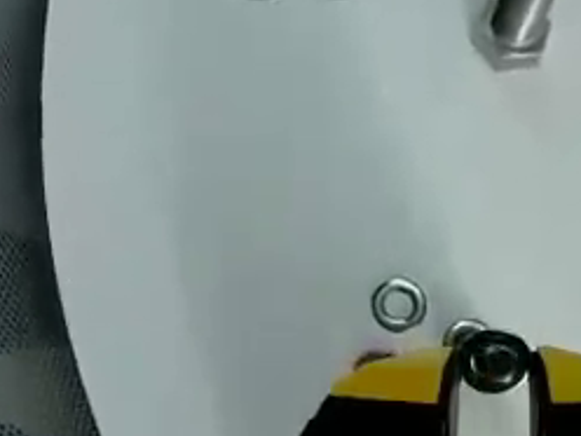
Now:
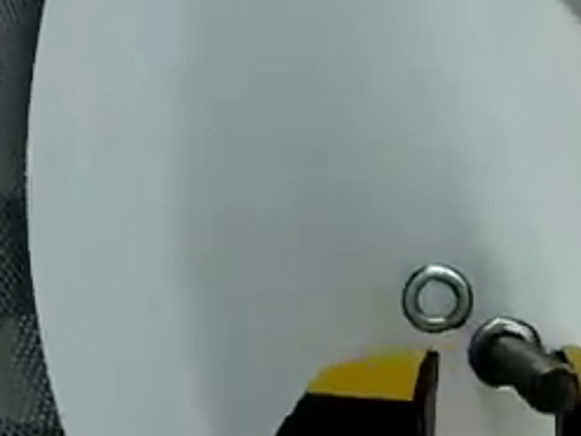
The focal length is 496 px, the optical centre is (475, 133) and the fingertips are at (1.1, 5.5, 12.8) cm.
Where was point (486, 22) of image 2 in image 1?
[417, 78]
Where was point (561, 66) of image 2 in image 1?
[483, 110]
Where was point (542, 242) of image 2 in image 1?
[478, 255]
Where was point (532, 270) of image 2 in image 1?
[475, 280]
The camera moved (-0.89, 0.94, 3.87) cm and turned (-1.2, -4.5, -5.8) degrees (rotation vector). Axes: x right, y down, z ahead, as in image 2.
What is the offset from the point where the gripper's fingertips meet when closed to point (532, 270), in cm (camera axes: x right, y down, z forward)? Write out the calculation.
In image 1: (475, 280)
Lens distortion: too large to triangulate
Depth ≈ 13.7 cm
Right of the camera = (x - centre x) · depth / focal length = (532 - 475) · 13.7 / 496 = 1.6 cm
Down from the camera = (y - centre y) · depth / focal length = (270 - 133) · 13.7 / 496 = 3.8 cm
From the fingertips = (right, down, depth) - fingertips = (1.6, 3.8, 13.7) - (1.1, 5.5, 12.8) = (0.5, -1.7, 0.9) cm
Between the fingers? maybe
